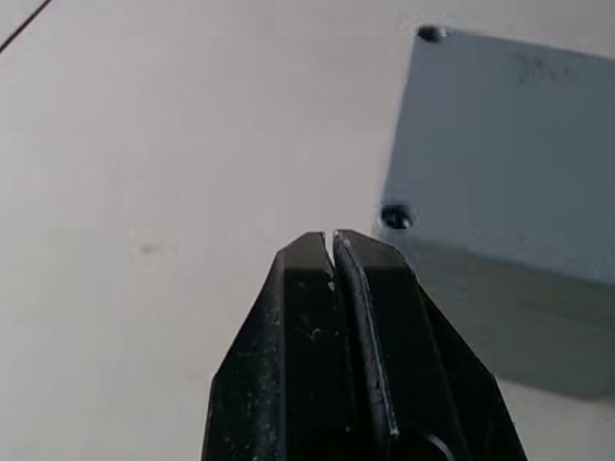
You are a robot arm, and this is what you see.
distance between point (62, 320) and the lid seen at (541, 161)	140 millimeters
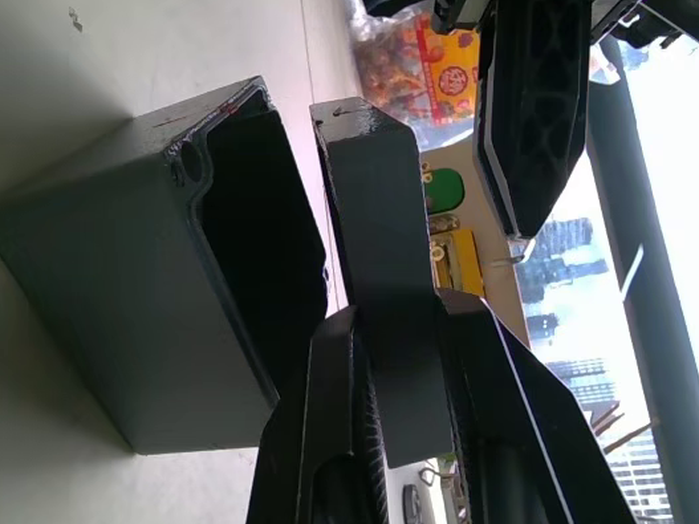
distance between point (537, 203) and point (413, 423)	72 millimeters
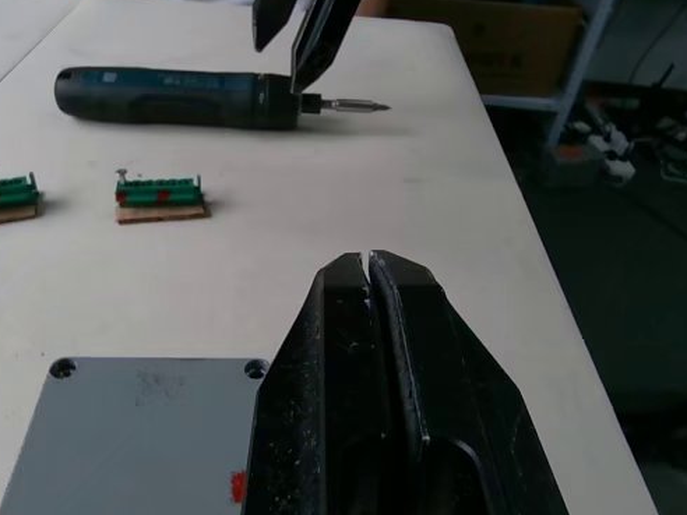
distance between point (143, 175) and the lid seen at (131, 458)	218 millimeters
